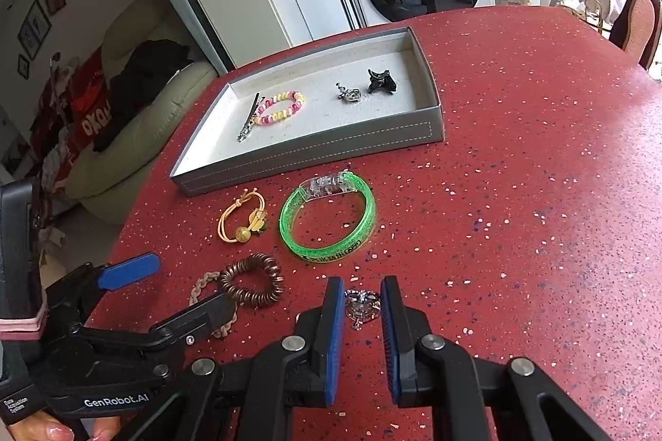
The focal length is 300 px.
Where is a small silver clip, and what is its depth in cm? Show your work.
Position in the image: (360, 307)
Edges: (362, 290), (362, 324)
Apparent size = 324 - 290 = 34 px
Real size ≈ 1.5 cm
Depth = focal length * real size / apparent size = 300 * 1.5 / 34 = 13.2 cm
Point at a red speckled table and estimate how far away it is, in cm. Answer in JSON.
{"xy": [560, 220], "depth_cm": 16.9}
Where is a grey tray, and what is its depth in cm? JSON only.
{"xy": [315, 159], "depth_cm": 26.3}
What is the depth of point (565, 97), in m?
0.234
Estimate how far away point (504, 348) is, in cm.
13.8
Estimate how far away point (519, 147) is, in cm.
21.5
